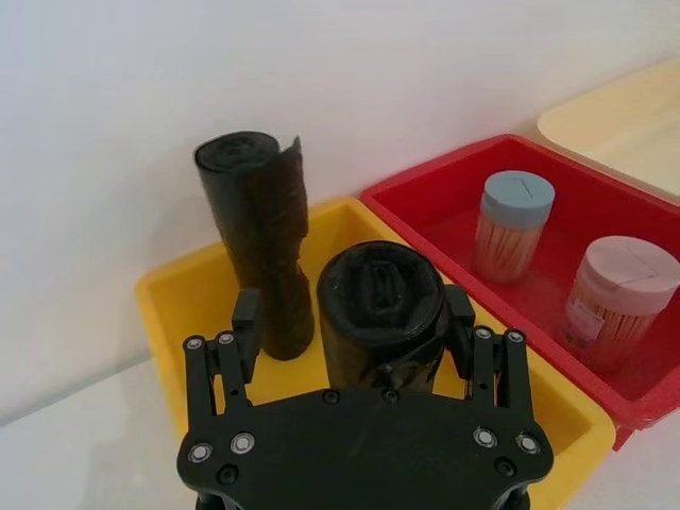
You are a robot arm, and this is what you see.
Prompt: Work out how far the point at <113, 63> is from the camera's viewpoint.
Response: Depth: 8.9 in.

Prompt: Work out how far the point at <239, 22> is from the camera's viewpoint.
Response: Depth: 9.9 in.

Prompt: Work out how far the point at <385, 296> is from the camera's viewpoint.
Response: Depth: 5.7 in.

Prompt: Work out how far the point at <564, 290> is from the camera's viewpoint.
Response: Depth: 12.9 in.

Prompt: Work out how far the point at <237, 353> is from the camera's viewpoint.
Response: Depth: 5.7 in.

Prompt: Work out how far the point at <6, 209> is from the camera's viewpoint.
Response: Depth: 9.0 in.

